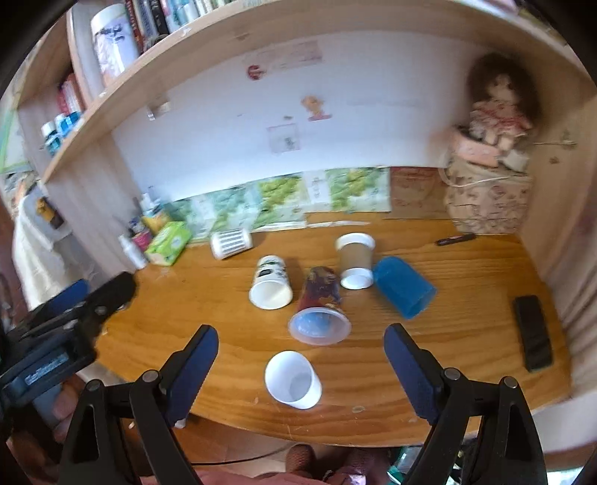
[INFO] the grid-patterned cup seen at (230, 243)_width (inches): 2.4
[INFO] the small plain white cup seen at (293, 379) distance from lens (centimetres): 30.4
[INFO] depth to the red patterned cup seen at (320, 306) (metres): 0.319
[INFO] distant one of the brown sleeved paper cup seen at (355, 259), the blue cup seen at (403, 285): brown sleeved paper cup
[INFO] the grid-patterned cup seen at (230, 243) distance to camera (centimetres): 52.8
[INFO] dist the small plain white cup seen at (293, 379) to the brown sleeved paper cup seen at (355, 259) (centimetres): 22.5
